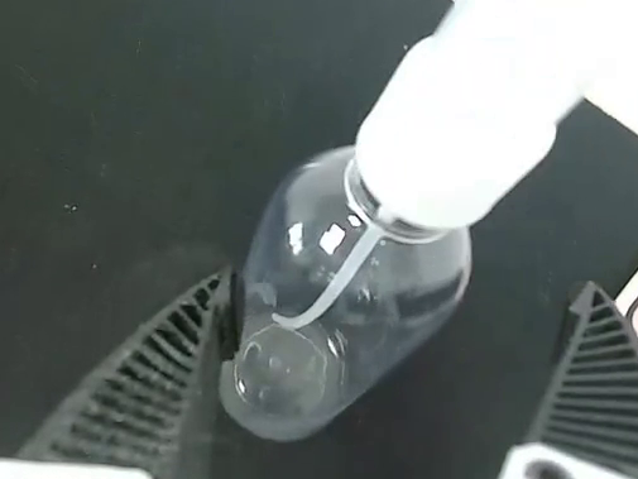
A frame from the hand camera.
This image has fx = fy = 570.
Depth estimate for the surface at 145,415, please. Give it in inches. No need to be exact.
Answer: 4
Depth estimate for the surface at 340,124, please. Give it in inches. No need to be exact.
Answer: 9
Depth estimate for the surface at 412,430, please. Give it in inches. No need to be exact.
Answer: 7
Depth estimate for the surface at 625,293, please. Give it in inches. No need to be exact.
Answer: 9
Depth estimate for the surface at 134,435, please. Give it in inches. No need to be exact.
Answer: 4
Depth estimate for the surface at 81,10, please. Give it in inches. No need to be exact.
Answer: 9
